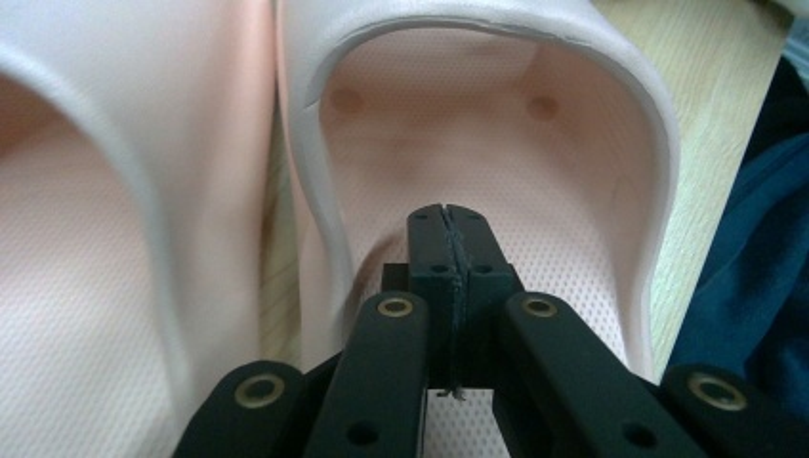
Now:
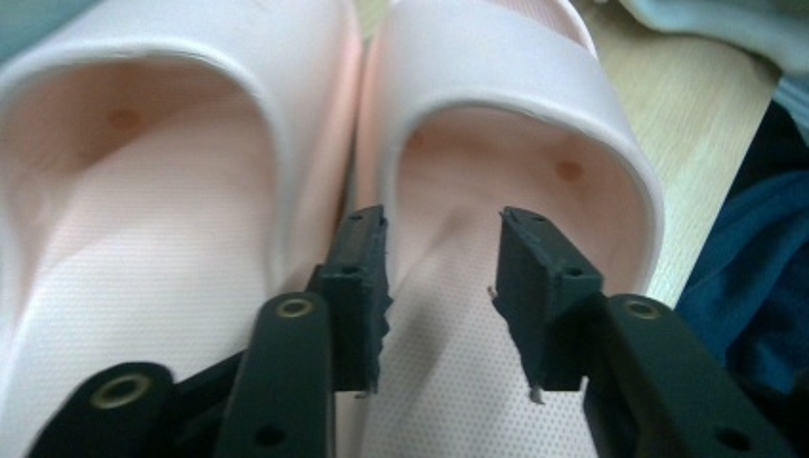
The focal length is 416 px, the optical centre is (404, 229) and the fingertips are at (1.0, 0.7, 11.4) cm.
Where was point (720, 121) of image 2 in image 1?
[723, 84]
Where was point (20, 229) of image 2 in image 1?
out of view
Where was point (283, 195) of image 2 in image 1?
[151, 232]
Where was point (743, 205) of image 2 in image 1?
[753, 177]
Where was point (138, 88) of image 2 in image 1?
out of view
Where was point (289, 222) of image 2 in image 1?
[175, 264]
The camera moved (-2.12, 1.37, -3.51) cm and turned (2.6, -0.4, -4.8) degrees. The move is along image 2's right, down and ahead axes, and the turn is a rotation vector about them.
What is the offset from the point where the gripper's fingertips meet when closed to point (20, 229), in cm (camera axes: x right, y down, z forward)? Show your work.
Match in image 1: out of view, so can't triangulate
Depth by eye ≈ 12.1 cm
Right of the camera = (x − centre x) × depth / focal length = (20 − 404) × 12.1 / 416 = -11.2 cm
Down from the camera = (y − centre y) × depth / focal length = (229 − 229) × 12.1 / 416 = 0.0 cm
From the fingertips = (right, down, depth) − fingertips = (-11.2, 0.0, 12.1) − (1.0, 0.7, 11.4) = (-12.2, -0.7, 0.7) cm
If I closed now, would that point be between the fingertips? no
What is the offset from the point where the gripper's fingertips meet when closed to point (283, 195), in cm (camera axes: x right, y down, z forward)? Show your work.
Match in image 1: (151, 232)
Lens distortion: small
Corrected for the turn = (151, 232) rotated by (-2.6, 0.4, 4.8) degrees = (155, 230)
Shift in x = 155 − 283 = -128 px
Pixels from centre = 155 − 404 = -249 px
Depth = (focal length × move right − pixels from centre × move ahead) / shift = (416 × (-2.12) − (-249) × (-3.51)) / (-128) = (-881.92 − 873.99) / (-128) = -1755.91 / (-128) = 13.7 cm
Right of the camera = (x − centre x) × depth / focal length = (283 − 404) × 13.7 / 416 = -4.0 cm
Down from the camera = (y − centre y) × depth / focal length = (195 − 229) × 13.7 / 416 = -1.1 cm
From the fingertips = (right, down, depth) − fingertips = (-4.0, -1.1, 13.7) − (1.0, 0.7, 11.4) = (-5.0, -1.8, 2.3) cm
If I closed now, would that point be between the fingertips? no
